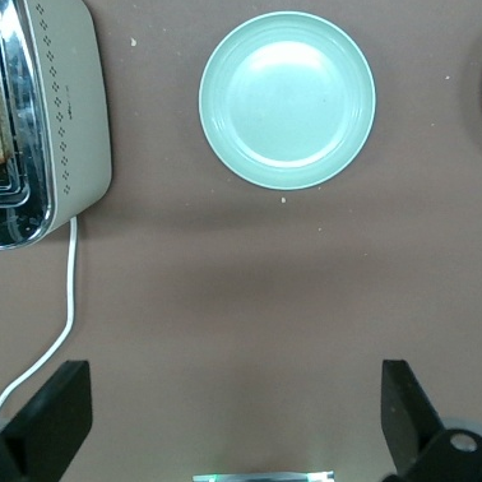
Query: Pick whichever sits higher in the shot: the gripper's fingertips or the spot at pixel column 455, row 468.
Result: the gripper's fingertips
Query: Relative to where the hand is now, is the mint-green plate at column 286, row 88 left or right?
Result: right
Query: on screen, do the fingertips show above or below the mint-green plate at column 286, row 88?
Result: below
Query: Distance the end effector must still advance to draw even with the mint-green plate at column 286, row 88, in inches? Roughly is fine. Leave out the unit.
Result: 17
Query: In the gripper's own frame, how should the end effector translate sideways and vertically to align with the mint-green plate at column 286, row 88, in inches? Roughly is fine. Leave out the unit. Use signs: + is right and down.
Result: 1, -5
